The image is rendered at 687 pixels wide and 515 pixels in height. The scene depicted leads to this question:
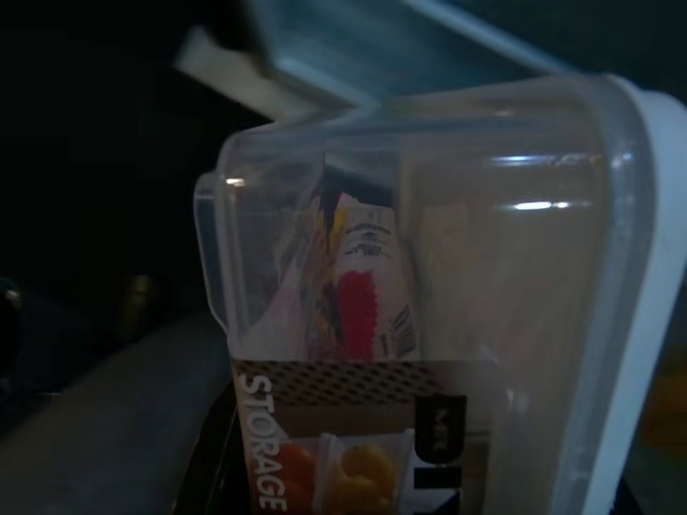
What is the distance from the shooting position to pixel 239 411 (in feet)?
0.203

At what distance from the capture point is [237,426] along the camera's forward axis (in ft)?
0.213

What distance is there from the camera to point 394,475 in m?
0.061

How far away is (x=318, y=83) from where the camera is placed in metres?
0.560

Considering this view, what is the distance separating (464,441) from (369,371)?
17 millimetres

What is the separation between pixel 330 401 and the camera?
0.060 meters

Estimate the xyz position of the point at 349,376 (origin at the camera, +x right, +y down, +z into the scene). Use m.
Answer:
(0.001, 0.017, 0.060)

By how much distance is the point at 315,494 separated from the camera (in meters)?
0.063

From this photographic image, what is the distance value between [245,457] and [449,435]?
29 mm

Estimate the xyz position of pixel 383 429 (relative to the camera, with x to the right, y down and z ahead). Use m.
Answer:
(0.006, 0.025, 0.061)

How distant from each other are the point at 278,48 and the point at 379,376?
574 millimetres

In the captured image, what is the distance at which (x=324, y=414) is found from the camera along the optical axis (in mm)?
61

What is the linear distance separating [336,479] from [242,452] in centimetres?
1.5

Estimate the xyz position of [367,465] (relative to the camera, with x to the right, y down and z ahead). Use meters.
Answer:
(0.003, 0.030, 0.061)

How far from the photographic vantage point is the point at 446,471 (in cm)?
6.2

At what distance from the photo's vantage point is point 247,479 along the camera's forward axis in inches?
2.49
